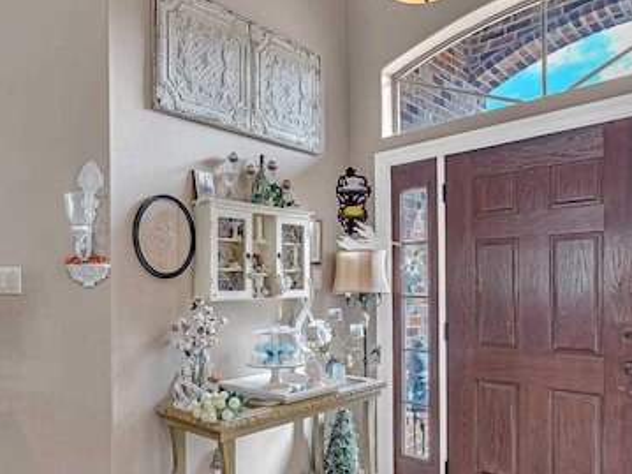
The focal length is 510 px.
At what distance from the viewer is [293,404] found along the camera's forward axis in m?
2.36

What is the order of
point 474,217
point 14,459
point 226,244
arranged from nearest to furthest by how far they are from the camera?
1. point 14,459
2. point 226,244
3. point 474,217

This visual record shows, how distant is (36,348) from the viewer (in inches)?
80.0

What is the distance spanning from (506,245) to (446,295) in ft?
1.40

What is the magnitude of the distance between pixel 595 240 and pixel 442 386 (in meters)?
1.11

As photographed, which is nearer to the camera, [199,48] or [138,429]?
[138,429]

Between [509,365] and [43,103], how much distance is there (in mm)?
2709

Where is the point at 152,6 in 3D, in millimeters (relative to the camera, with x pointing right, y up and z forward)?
(-786, 1084, 2428)

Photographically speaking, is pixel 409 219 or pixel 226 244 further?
pixel 409 219

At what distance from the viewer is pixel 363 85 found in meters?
3.62

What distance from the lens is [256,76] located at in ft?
9.63

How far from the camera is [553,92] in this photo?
297 cm

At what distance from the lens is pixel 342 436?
3018 millimetres

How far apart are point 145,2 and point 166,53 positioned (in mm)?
240

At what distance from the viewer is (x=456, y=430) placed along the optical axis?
309 centimetres

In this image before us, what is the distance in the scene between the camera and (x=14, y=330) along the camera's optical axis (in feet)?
6.66

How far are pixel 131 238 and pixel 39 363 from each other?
27.1 inches

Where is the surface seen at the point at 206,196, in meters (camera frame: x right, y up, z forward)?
(-0.55, 0.20, 2.52)

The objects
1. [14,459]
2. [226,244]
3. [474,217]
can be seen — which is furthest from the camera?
[474,217]

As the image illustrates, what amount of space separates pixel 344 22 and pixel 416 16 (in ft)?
1.68

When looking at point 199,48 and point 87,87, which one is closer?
point 87,87

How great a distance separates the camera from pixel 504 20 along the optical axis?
3279mm

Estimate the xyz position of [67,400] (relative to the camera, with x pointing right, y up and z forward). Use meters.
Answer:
(-1.09, -0.72, 2.03)
